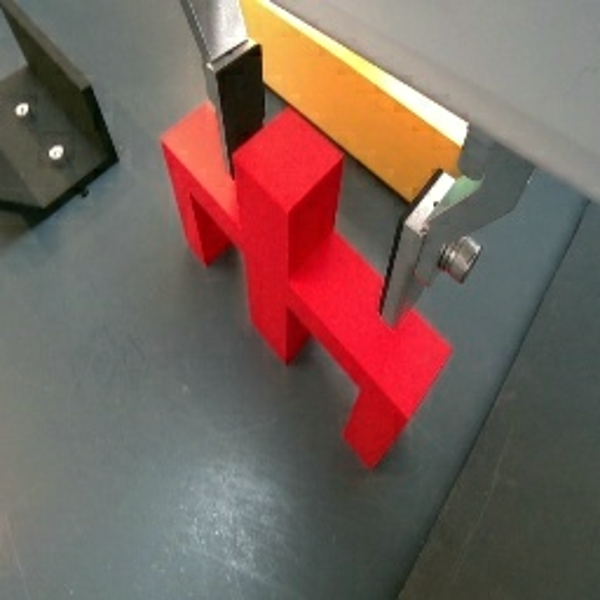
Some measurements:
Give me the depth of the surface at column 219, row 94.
16.1 centimetres.

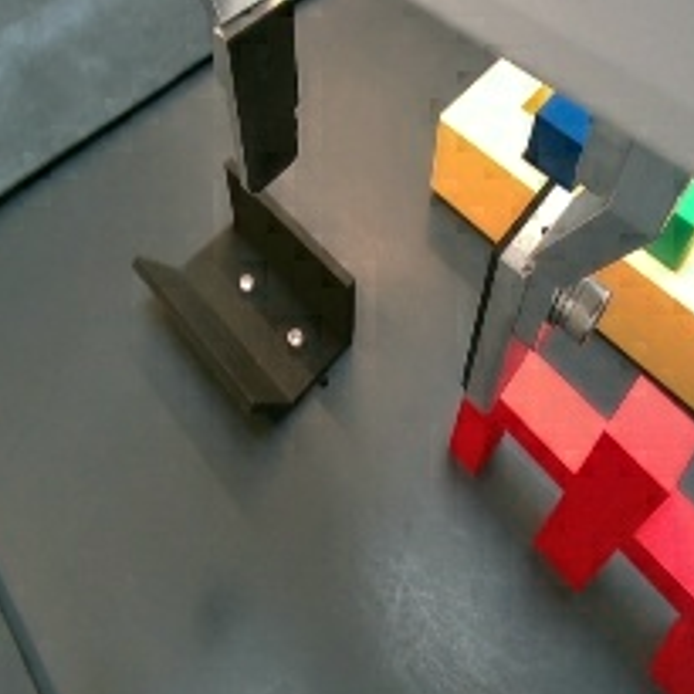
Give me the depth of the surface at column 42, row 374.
34.7 centimetres.

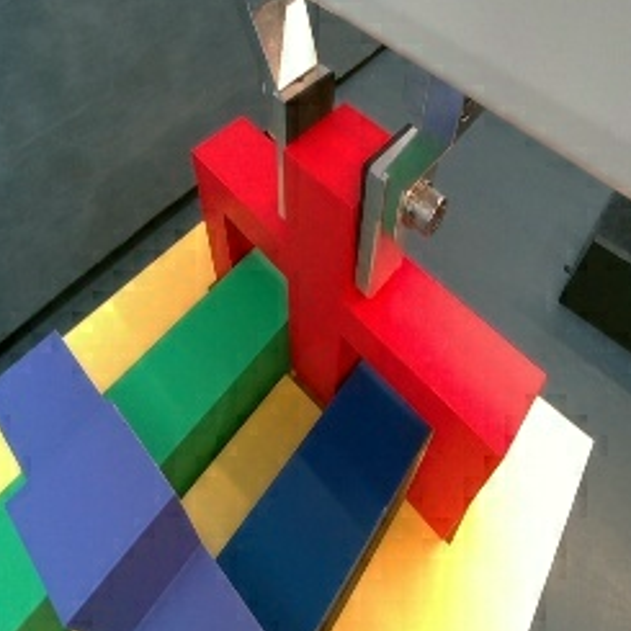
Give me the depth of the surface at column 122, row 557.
9.5 centimetres.

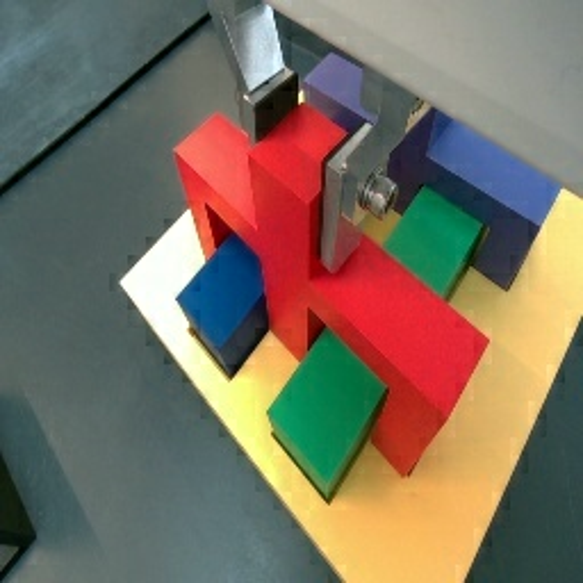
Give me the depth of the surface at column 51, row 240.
33.9 centimetres.

